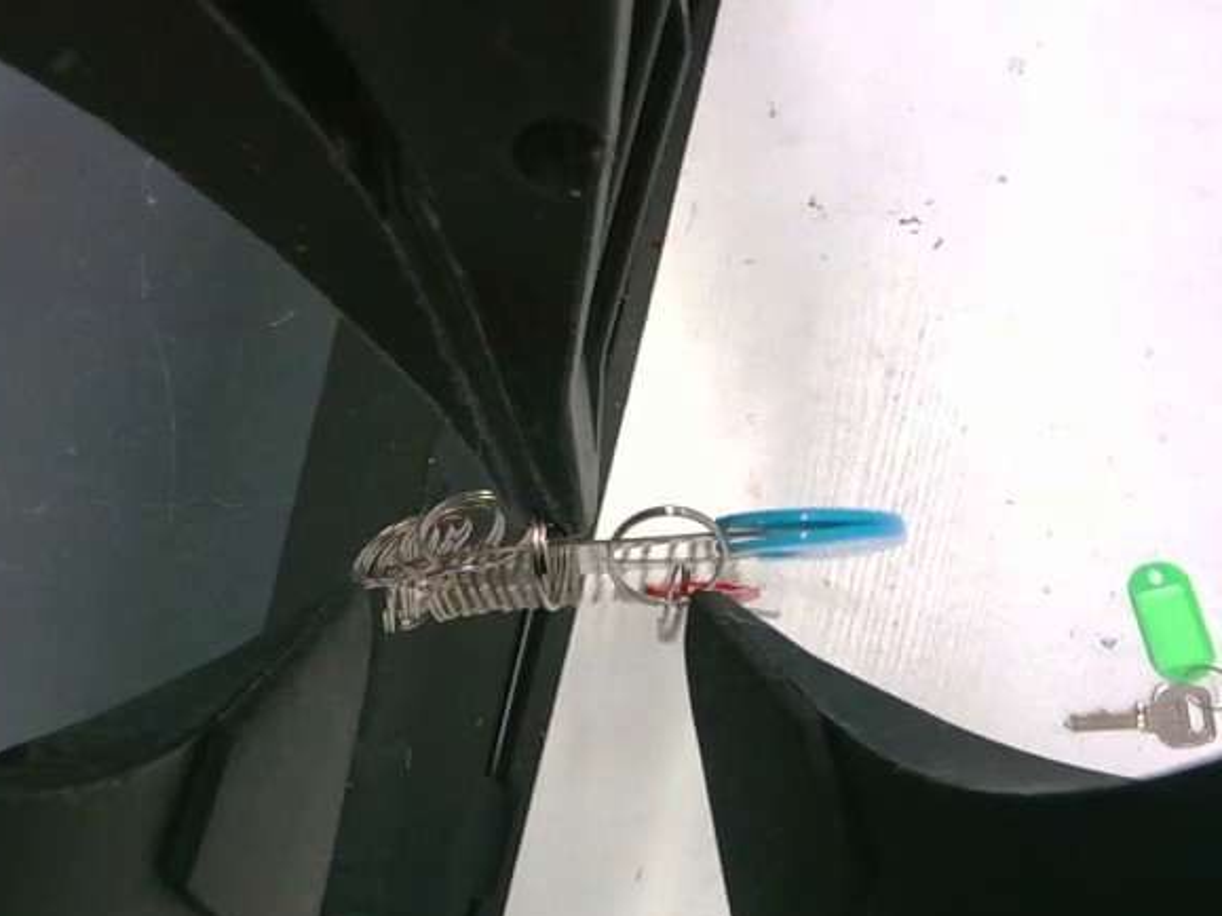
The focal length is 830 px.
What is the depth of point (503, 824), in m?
0.40
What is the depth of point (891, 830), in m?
0.07
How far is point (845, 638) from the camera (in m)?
0.37
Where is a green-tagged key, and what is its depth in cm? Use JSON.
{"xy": [1163, 600], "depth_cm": 33.7}
